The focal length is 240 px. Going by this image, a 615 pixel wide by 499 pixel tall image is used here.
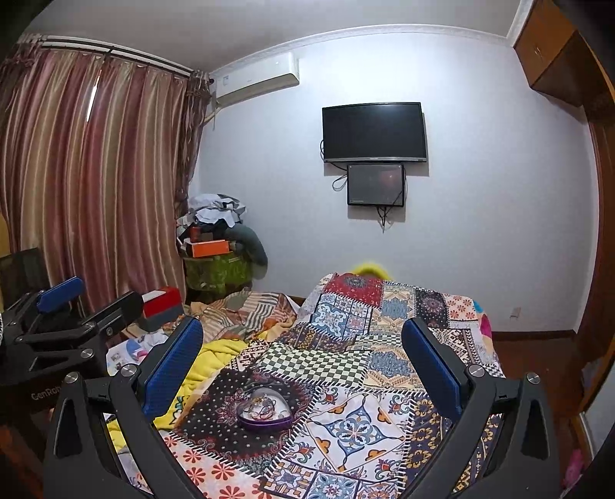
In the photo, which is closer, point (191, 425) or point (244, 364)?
point (191, 425)

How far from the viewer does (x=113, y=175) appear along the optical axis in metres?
1.33

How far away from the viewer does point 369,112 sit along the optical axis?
1.41 metres

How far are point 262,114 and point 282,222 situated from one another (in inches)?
39.03

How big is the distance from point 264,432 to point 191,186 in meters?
2.35

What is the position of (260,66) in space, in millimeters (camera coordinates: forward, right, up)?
(1610, -355, 1677)

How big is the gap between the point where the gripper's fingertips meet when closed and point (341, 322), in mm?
738

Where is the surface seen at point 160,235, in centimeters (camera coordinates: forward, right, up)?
(173.3, -116.3, 15.2)

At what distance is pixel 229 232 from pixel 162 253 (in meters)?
0.62

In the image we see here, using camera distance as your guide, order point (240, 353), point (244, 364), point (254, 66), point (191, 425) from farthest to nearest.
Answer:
point (254, 66), point (240, 353), point (244, 364), point (191, 425)

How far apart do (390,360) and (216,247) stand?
145.9 cm

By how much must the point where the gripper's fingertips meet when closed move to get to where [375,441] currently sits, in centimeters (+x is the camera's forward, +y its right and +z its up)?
(17.6, 13.2, -29.5)

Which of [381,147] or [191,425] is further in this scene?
[381,147]

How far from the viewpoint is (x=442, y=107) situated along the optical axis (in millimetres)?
1221

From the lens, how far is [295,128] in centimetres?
172.4

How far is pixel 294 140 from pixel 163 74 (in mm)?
1552

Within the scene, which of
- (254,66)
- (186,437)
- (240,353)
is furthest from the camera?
(254,66)

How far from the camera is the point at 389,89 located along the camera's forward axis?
1.35 m

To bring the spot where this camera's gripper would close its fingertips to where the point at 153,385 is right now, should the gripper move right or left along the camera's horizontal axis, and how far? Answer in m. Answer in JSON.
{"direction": "left", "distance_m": 0.052}

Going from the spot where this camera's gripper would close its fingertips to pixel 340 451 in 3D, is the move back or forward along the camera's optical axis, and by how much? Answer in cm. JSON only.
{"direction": "forward", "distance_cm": 15.9}

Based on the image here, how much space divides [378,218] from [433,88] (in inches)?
43.96

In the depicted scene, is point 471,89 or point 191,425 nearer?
point 191,425

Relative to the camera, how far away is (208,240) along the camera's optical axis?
1704mm

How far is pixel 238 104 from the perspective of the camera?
1.90 meters

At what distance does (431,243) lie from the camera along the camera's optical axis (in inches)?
57.89

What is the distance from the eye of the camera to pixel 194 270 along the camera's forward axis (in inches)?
70.70

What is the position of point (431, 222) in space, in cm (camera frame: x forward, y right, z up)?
(144.3, 90.1, 21.8)
